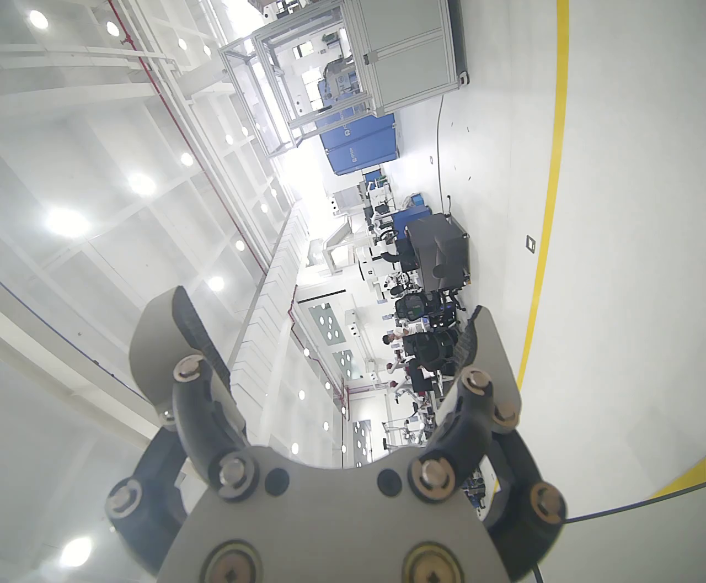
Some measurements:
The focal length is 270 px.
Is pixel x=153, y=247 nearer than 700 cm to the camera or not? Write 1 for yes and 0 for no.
1
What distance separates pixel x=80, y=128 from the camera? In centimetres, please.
Around 318.7 cm
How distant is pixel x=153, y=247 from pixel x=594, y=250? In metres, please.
Around 4.958 m
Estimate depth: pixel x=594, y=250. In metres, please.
Around 1.096 m
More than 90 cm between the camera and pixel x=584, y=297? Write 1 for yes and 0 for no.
1
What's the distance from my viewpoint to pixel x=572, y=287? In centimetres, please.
Around 130.4 cm
